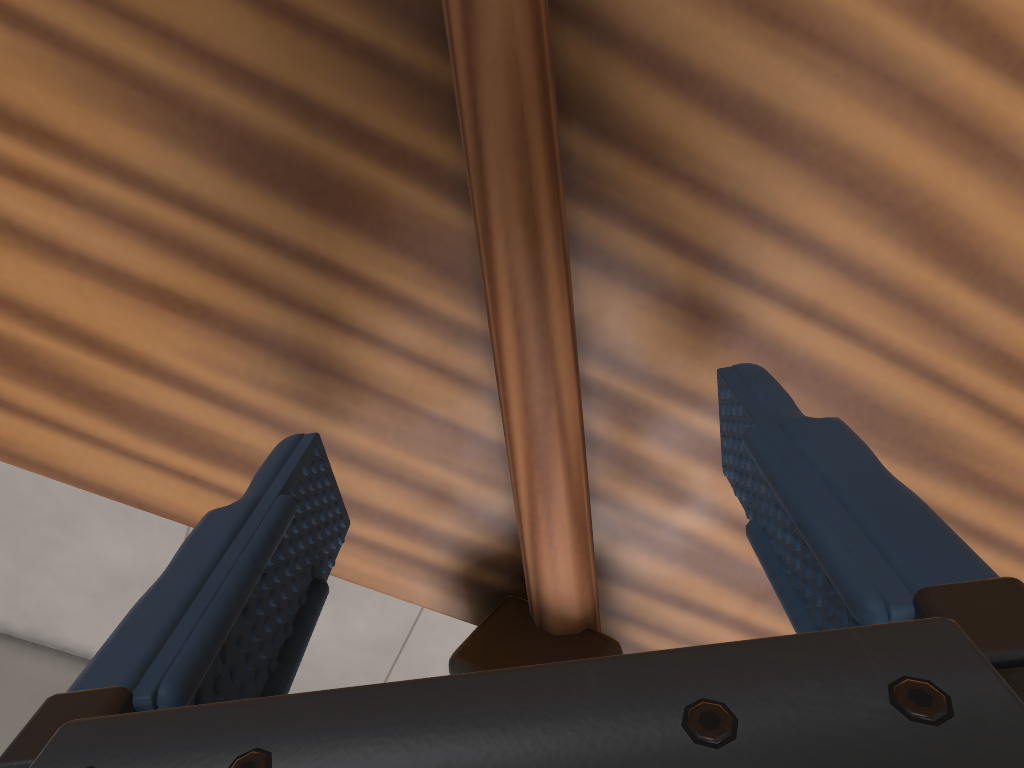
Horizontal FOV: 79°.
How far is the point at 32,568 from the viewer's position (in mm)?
1161

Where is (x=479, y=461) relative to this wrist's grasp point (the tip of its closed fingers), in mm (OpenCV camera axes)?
(-12, 7, 35)

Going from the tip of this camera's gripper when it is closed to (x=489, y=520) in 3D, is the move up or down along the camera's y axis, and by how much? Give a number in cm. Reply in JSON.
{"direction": "down", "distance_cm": 2.7}

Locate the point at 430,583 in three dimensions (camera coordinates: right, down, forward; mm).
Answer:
(-27, 67, 208)

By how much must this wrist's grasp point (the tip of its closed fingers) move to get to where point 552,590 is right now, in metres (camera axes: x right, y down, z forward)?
(0.009, 0.044, 0.028)

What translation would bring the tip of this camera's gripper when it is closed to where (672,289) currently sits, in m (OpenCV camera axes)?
(0.040, -0.041, 0.012)

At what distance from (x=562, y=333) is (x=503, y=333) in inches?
0.57

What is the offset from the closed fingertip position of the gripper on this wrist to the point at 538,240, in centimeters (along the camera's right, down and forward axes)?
(0.4, -4.9, -1.3)

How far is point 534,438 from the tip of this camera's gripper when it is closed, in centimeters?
0.9

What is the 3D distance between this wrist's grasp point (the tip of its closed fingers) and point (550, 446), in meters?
0.011

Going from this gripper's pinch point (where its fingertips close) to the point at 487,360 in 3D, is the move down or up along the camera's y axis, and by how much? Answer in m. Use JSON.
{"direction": "up", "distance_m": 0.023}

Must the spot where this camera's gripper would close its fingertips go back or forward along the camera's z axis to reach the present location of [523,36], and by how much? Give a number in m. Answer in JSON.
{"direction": "back", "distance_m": 0.028}

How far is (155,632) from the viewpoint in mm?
93

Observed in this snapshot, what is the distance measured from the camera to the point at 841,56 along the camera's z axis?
14.2 cm

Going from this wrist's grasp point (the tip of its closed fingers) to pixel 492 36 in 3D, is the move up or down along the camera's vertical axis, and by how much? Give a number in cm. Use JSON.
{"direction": "up", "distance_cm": 8.5}

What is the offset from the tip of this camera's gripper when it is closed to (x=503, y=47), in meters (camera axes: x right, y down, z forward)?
(-0.004, -0.083, -0.029)

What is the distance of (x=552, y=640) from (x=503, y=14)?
0.163 meters

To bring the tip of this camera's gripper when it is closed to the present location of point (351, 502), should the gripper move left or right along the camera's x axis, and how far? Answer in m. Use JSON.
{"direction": "left", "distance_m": 0.053}

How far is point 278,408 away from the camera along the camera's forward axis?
0.596 feet

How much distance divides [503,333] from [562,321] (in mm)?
15
